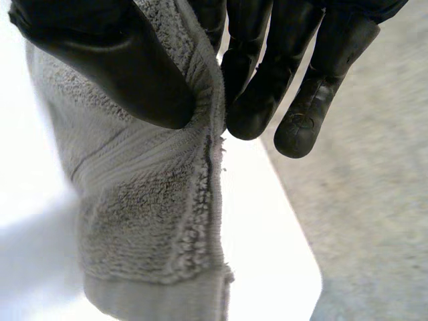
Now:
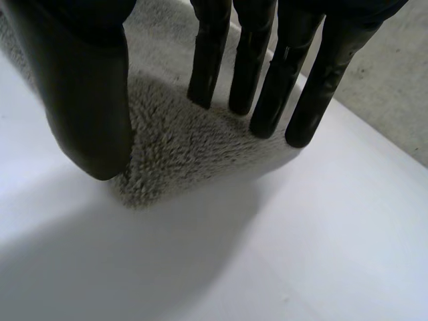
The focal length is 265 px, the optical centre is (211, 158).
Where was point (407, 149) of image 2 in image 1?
[285, 188]
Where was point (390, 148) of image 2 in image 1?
[271, 183]
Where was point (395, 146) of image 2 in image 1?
[278, 182]
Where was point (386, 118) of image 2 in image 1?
[281, 159]
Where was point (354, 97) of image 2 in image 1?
[267, 133]
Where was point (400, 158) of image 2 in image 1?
[274, 192]
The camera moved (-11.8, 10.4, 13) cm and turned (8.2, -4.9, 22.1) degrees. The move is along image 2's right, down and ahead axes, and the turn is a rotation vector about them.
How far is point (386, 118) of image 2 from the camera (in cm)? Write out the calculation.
Match in image 1: (281, 159)
Lens distortion: small
Corrected for the turn = (281, 159) rotated by (-8.2, 4.9, -22.1) degrees = (308, 165)
Disparity in x = 308 − 386 = -78 px
Pixels from centre = 308 − 211 = 97 px
Depth = (focal length × move right − pixels from centre × move ahead) ÷ disparity = (265 × (-11.8) − 97 × 13) ÷ (-78) = (-3127 − 1261) ÷ (-78) = -4388 ÷ (-78) = 56.3 cm
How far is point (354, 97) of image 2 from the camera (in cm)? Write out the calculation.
Match in image 1: (267, 133)
Lens distortion: small
Corrected for the turn = (267, 133) rotated by (-8.2, 4.9, -22.1) degrees = (283, 146)
Disparity in x = 283 − 354 = -71 px
Pixels from centre = 283 − 211 = 72 px
Depth = (focal length × move right − pixels from centre × move ahead) ÷ disparity = (265 × (-11.8) − 72 × 13) ÷ (-71) = (-3127 − 936) ÷ (-71) = -4063 ÷ (-71) = 57.2 cm
